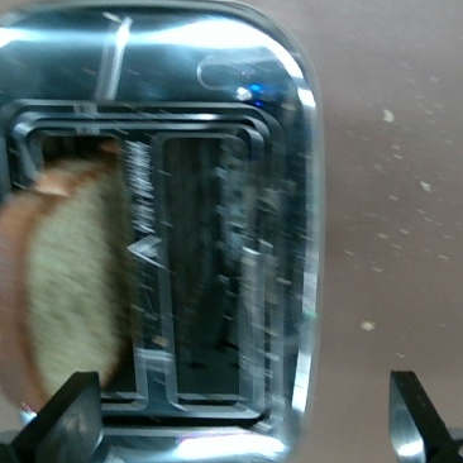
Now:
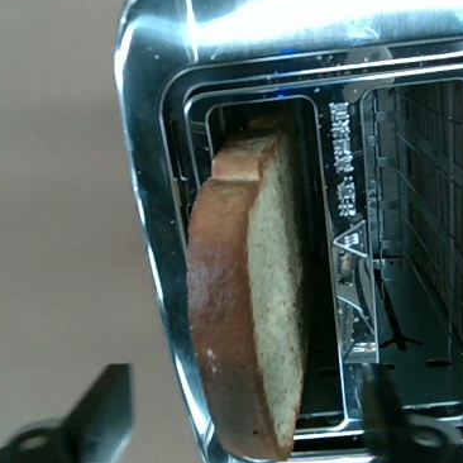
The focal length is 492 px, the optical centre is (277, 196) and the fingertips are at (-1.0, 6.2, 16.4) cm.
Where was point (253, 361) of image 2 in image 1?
[22, 331]
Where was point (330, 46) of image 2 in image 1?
[131, 99]
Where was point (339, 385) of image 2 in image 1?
[134, 370]
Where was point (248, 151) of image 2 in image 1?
[66, 171]
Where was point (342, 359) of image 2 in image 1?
[135, 349]
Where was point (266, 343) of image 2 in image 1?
[46, 321]
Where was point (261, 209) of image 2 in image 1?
[62, 217]
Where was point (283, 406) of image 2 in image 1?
[61, 374]
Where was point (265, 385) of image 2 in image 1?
[36, 352]
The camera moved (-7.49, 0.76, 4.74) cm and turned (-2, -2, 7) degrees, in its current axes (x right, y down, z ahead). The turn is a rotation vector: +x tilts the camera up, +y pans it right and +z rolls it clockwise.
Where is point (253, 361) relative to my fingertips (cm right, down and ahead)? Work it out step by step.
Match in image 1: (22, 331)
Lens distortion: small
Without the rotation = (22, 331) rotated by (2, 2, -7) degrees = (62, 339)
Shift in x = 62 − 253 = -191 px
Pixels from centre = 62 − 277 = -215 px
Depth = (focal length × move right − pixels from centre × move ahead) ÷ shift = (492 × (-7.49) − (-215) × 4.74) ÷ (-191) = (-3685.08 − (-1019.1)) ÷ (-191) = -2665.98 ÷ (-191) = 14.0 cm
Right of the camera = (x − centre x) × depth ÷ focal length = (253 − 277) × 14.0 ÷ 492 = -0.7 cm
Down from the camera = (y − centre y) × depth ÷ focal length = (361 − 196) × 14.0 ÷ 492 = 4.7 cm
Offset = (right, down, depth) − fingertips = (-0.7, 4.7, 14.0) − (-1.0, 6.2, 16.4) = (0.3, -1.5, -2.4) cm
Between the fingers? maybe
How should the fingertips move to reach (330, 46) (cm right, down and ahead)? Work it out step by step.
Match in image 1: (131, 99)
Lens distortion: small
Without the rotation = (131, 99) rotated by (2, 2, -7) degrees = (137, 100)
Shift in x = 137 − 330 = -193 px
Pixels from centre = 137 − 277 = -140 px
Depth = (focal length × move right − pixels from centre × move ahead) ÷ shift = (492 × (-7.49) − (-140) × 4.74) ÷ (-193) = (-3685.08 − (-663.6)) ÷ (-193) = -3021.48 ÷ (-193) = 15.7 cm
Right of the camera = (x − centre x) × depth ÷ focal length = (330 − 277) × 15.7 ÷ 492 = 1.7 cm
Down from the camera = (y − centre y) × depth ÷ focal length = (46 − 196) × 15.7 ÷ 492 = -4.8 cm
Offset = (right, down, depth) − fingertips = (1.7, -4.8, 15.7) − (-1.0, 6.2, 16.4) = (2.7, -11.0, -0.7) cm
Between the fingers? no
